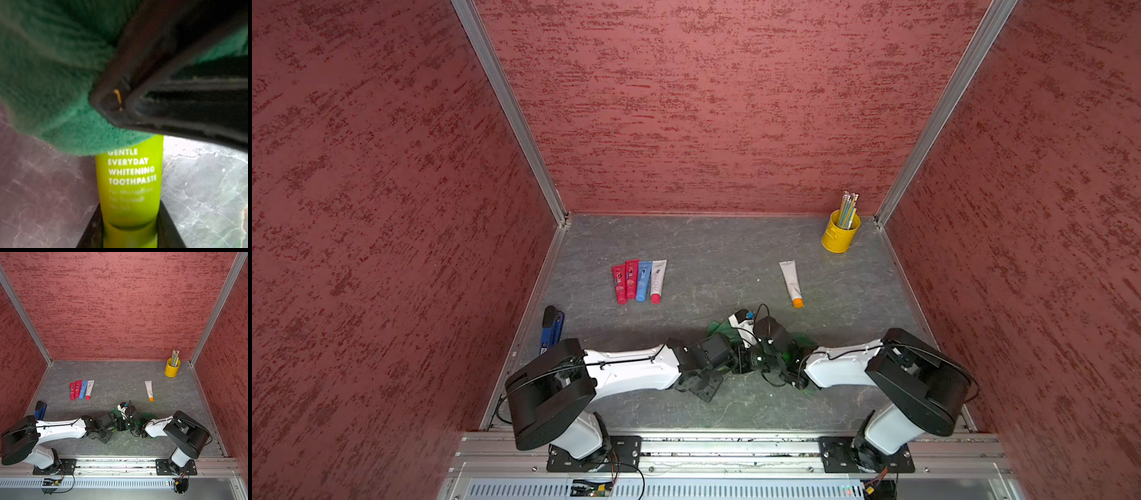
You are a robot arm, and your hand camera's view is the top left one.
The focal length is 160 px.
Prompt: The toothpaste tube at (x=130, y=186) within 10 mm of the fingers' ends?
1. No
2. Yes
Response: 1

